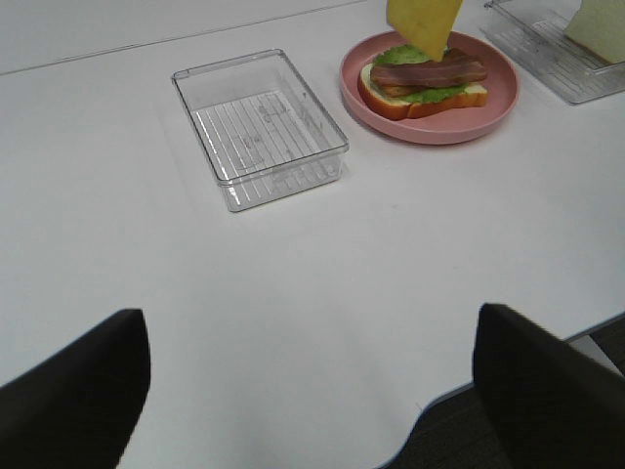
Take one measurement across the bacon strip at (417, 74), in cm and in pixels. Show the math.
Physical span ~ 13.0 cm
Opposite edges: (375, 83), (479, 62)
Span in pixels = sqrt((479 - 375)**2 + (83 - 62)**2) = 106 px
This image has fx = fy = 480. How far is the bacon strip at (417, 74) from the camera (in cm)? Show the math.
Depth = focal length * physical span / span in pixels = 480 * 13.0 / 106 = 58.9 cm
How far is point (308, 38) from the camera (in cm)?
68.3
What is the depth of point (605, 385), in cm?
8.1
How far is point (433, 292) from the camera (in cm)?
41.2
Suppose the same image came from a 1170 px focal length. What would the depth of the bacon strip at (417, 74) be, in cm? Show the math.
Depth = focal length * physical span / span in pixels = 1170 * 13.0 / 106 = 143.5 cm
